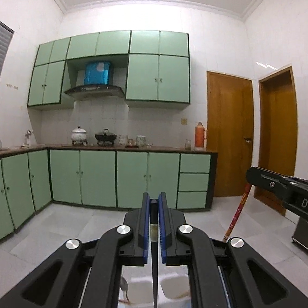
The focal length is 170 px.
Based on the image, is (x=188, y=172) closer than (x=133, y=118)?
Yes

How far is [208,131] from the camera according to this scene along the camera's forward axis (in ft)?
7.891

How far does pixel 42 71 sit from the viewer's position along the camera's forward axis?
1.794 m

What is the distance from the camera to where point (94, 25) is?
2.117 meters

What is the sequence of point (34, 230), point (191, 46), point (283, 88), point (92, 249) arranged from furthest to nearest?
point (191, 46) → point (283, 88) → point (34, 230) → point (92, 249)

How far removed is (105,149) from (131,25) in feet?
7.028

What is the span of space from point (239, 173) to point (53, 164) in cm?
279.3

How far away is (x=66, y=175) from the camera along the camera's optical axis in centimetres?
187.4

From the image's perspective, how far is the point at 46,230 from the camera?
126.4cm

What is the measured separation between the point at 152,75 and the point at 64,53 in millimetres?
1333

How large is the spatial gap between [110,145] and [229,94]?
6.520ft

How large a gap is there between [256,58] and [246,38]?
0.538 m

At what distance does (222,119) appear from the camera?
2.393 m

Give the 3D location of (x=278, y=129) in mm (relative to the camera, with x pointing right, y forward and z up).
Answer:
(1928, 2002, 386)

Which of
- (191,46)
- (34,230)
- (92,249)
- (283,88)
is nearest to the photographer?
(92,249)

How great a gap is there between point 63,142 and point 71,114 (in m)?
0.461

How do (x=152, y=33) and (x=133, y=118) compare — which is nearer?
(x=152, y=33)

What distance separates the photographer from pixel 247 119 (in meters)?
2.409

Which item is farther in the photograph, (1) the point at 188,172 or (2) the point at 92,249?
(1) the point at 188,172

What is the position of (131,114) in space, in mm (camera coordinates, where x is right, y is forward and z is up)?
(-331, 2345, 570)

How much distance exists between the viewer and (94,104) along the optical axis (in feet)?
7.577

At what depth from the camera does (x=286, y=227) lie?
4.308ft

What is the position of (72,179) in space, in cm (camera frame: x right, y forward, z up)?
(-101.6, 188.4, -31.6)
